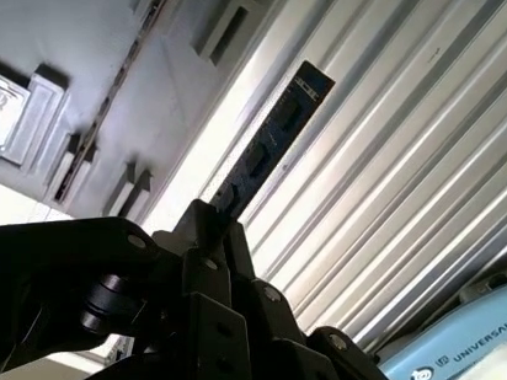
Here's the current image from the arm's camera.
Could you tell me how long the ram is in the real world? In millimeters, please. 49 mm
